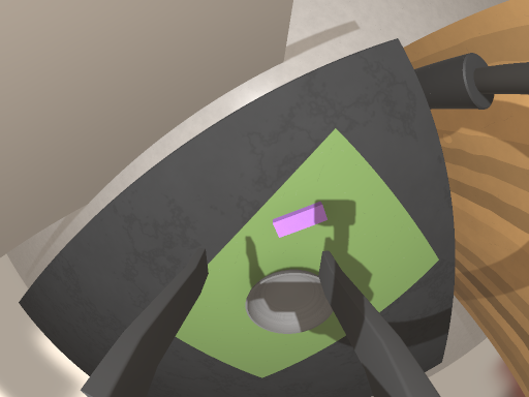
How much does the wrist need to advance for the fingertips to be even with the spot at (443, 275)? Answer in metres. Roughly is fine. ~0.12 m.
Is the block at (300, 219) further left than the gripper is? Nope.
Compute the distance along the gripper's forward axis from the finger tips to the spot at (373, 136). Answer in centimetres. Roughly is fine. ~12 cm.
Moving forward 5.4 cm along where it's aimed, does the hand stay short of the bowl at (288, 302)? Yep.
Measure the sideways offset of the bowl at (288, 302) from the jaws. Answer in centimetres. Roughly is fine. Right by 4 cm.
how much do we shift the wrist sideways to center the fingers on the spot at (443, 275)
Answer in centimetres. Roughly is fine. Right by 35 cm.
